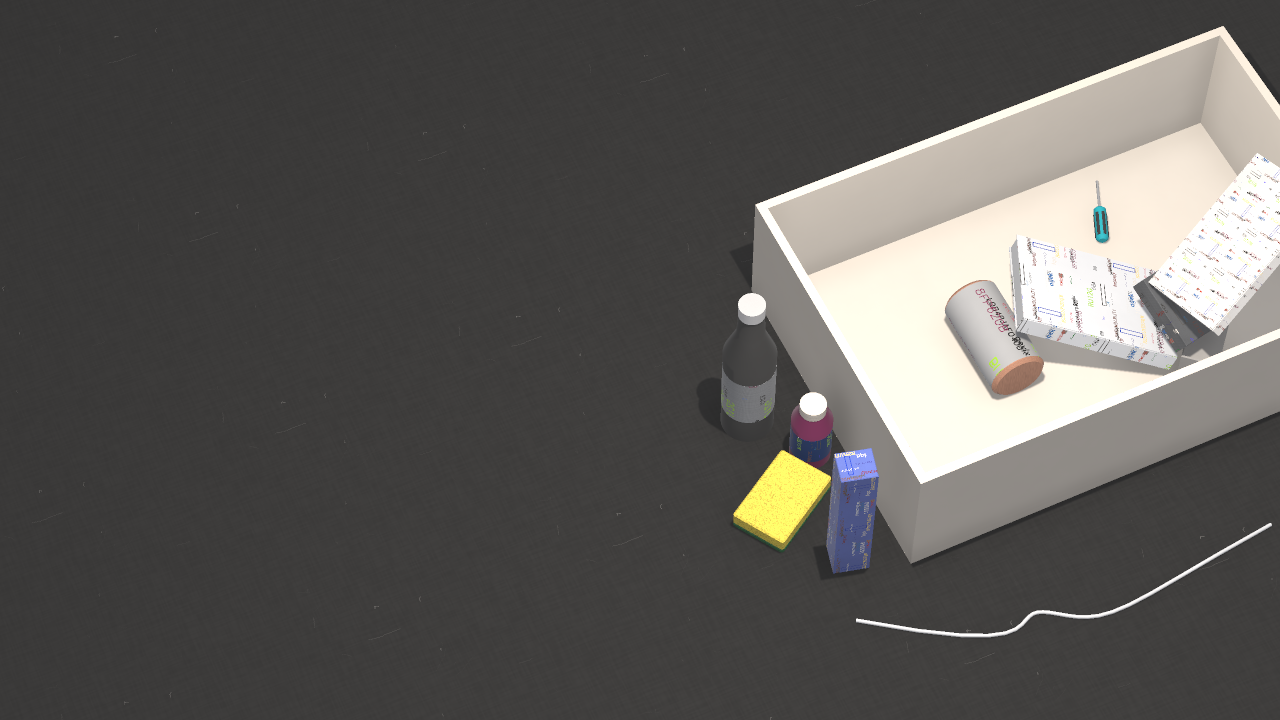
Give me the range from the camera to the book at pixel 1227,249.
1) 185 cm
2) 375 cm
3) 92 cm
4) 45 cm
2)
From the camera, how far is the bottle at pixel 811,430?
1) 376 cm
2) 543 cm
1)
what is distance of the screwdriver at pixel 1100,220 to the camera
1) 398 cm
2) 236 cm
1)
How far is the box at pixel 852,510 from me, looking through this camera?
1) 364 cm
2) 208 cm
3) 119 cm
1)
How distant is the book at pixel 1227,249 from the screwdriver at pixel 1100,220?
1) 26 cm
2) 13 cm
1)
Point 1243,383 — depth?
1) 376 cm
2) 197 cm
1)
